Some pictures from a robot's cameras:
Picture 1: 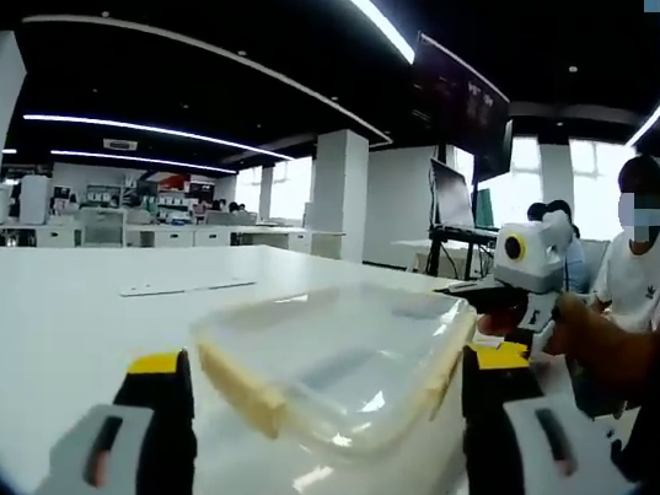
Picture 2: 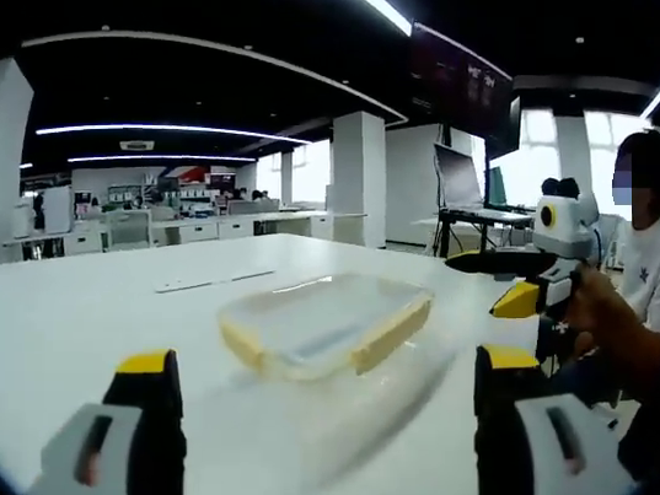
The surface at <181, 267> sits 0.6 metres from the camera.
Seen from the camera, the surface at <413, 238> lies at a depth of 5.1 metres.
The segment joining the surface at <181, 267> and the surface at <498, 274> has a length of 0.7 metres.
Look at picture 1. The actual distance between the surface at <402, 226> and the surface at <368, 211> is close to 0.8 metres.
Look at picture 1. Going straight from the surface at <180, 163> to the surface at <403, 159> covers 5.2 metres.
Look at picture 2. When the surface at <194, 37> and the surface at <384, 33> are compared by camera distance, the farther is the surface at <384, 33>.
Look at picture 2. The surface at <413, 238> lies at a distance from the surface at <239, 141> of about 4.7 metres.
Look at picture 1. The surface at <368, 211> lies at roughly 5.4 metres from the camera.
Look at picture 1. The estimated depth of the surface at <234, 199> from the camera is 6.0 metres.
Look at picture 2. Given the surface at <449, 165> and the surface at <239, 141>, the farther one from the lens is the surface at <239, 141>.
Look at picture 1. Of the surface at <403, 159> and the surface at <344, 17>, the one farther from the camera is the surface at <403, 159>.
